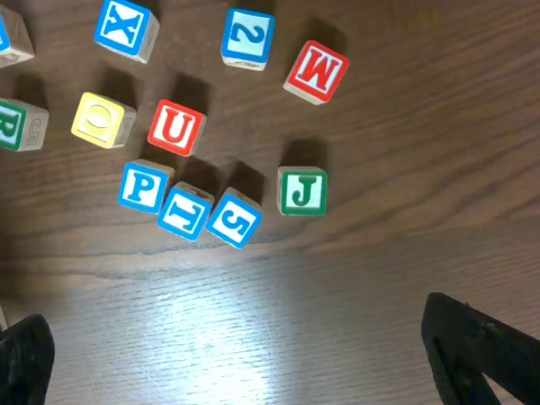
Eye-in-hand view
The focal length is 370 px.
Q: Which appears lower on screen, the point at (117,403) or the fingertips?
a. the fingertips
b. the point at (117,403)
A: b.
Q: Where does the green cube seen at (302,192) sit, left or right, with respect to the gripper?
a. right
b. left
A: a.
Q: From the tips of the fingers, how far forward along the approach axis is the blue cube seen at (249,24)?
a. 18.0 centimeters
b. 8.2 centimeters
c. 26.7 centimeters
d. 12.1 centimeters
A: a.
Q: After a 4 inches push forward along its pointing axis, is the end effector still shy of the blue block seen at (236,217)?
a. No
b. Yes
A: b.
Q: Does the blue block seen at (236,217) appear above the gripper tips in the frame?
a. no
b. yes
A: b.
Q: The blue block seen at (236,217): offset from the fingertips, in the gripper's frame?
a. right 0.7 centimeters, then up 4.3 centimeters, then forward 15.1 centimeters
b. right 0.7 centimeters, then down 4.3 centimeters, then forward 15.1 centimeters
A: b.
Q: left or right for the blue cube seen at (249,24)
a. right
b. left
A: a.
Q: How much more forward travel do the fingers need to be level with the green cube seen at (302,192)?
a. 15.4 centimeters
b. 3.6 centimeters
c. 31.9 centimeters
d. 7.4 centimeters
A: a.
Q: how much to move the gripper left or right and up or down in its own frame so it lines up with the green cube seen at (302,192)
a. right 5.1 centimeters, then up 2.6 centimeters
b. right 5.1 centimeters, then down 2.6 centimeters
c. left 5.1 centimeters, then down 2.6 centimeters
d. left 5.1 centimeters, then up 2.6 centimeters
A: b.
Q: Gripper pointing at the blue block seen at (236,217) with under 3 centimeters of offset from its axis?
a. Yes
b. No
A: b.
